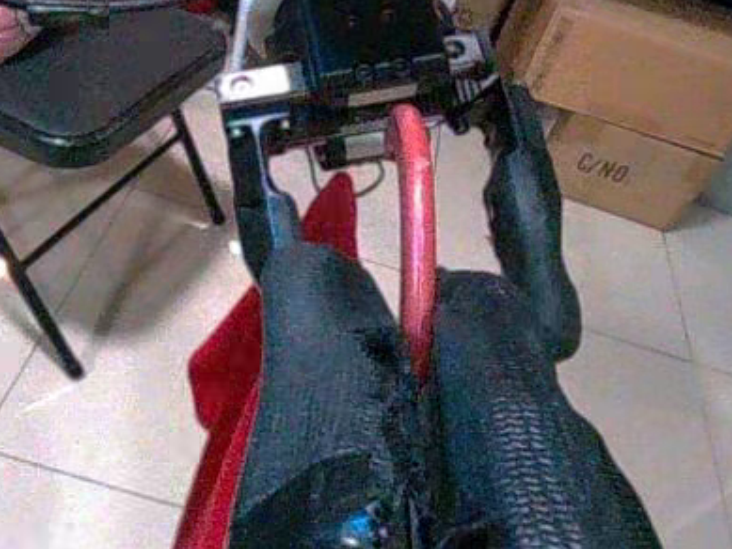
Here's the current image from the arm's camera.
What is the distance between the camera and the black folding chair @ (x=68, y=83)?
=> About 36.3 inches
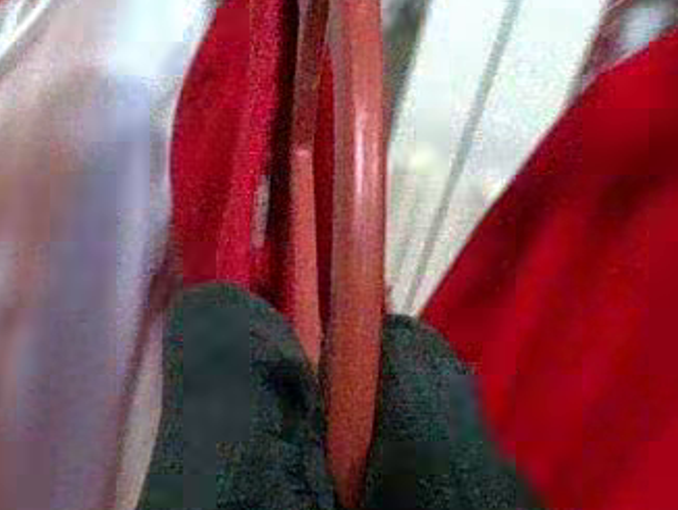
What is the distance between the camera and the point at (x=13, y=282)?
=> About 13.1 inches
